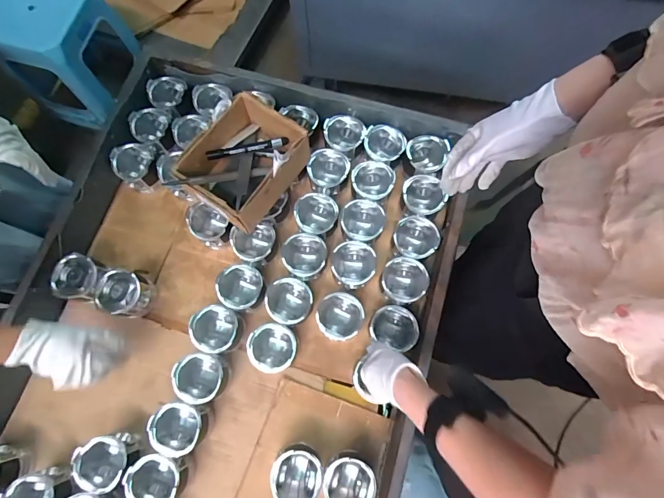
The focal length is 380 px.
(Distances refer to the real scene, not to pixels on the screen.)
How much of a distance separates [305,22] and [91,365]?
1.074m

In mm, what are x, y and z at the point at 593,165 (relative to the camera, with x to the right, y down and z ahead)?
(176, -56, 256)

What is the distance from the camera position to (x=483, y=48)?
1.171 m

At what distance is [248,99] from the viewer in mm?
662

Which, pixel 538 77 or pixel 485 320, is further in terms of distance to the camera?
pixel 538 77

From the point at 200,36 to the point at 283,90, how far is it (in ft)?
2.803

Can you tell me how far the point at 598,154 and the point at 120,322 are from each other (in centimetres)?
76.7

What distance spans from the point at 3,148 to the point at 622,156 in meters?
0.713

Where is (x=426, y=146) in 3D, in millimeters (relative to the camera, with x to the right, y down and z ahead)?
(190, -207, 769)

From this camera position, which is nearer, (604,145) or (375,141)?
(604,145)

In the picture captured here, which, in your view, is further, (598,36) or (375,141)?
(598,36)

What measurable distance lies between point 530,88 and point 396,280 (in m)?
0.952

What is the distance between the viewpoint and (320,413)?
697mm

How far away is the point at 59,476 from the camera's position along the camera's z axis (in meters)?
0.611

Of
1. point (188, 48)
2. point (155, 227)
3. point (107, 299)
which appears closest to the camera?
point (107, 299)

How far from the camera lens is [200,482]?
26.39 inches

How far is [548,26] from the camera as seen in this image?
110.6 cm

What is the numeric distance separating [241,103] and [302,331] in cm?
43.1

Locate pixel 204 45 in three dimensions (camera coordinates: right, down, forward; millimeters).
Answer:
(-473, -757, 1417)

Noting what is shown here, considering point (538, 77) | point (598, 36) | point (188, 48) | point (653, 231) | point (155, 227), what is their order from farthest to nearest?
point (188, 48) > point (538, 77) > point (598, 36) > point (155, 227) > point (653, 231)

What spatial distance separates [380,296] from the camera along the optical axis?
2.444 ft

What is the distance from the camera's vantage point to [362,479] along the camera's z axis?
621mm

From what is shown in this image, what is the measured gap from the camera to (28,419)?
26.95 inches
